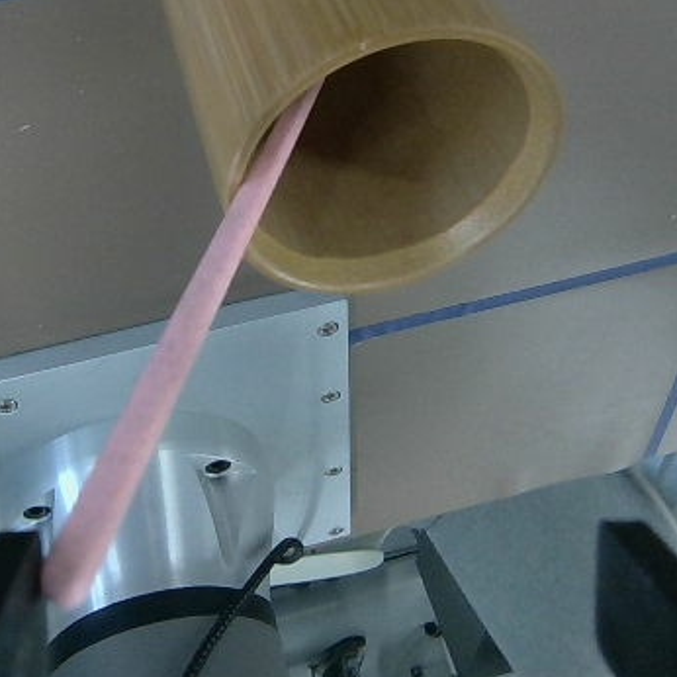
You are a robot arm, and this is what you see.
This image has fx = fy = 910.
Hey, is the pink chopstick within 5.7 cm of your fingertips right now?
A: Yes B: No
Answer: A
